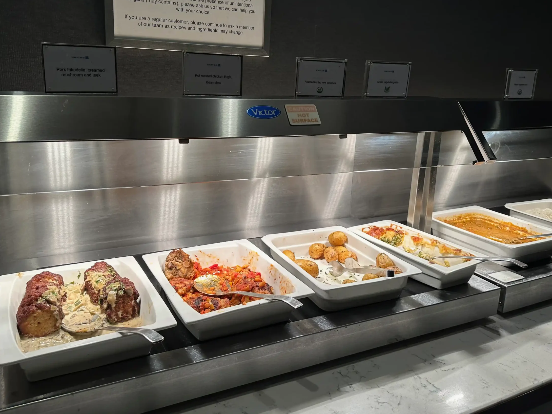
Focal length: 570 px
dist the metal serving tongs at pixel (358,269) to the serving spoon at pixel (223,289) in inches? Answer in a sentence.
They're about 12in apart.
